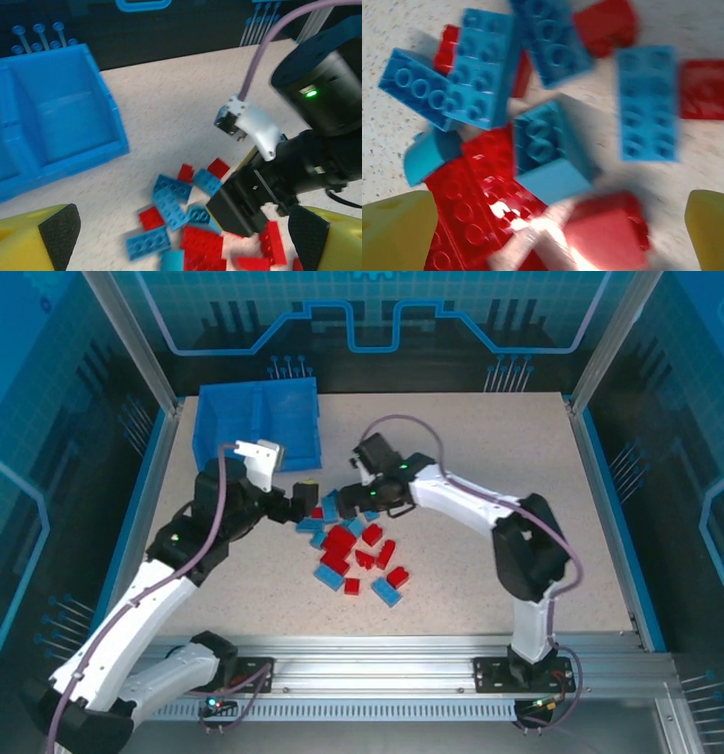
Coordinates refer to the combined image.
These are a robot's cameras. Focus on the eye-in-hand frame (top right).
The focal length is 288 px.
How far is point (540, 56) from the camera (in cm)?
17.1
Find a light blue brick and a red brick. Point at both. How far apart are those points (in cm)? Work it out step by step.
Light blue brick: at (544, 150), depth ~ 16.7 cm
Red brick: at (610, 227), depth ~ 15.0 cm
Difference in the image plane ~ 5.1 cm
Depth difference = 16.7 - 15.0 = 1.7 cm
Total distance = sqrt(difference in the image plane**2 + depth difference**2) = sqrt(5.1**2 + 1.7**2) = 5.4 cm
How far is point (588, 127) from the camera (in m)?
0.184
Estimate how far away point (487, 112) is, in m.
0.158
